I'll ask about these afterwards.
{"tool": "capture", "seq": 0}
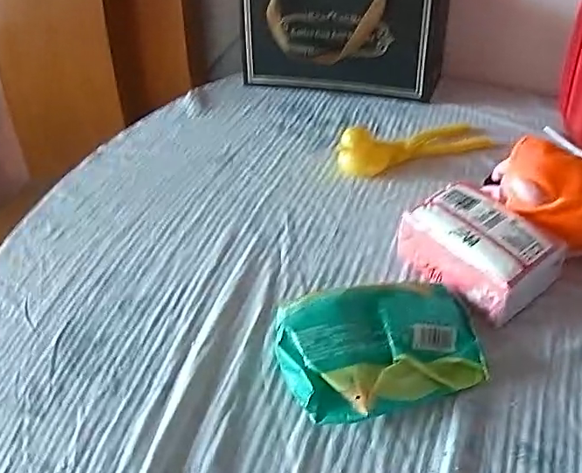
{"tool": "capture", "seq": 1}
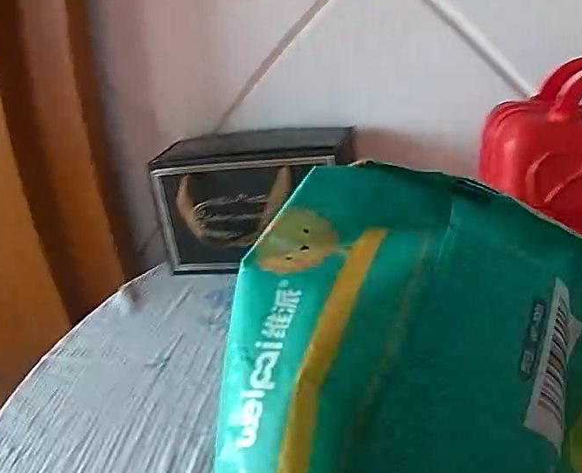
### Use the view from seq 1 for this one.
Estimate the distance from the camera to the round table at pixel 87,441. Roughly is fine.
51 cm

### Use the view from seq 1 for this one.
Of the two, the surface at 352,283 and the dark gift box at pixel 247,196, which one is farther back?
the dark gift box at pixel 247,196

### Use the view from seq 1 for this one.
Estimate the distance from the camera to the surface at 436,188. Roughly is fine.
9 cm

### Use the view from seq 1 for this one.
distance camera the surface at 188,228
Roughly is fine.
76 cm

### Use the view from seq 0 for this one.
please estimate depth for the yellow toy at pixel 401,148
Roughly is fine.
58 cm

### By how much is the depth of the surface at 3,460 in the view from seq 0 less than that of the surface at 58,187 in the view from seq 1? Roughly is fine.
45 cm

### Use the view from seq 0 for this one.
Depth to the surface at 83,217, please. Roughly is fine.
56 cm

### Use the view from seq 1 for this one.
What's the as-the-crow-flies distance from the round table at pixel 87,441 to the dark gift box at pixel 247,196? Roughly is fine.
36 cm

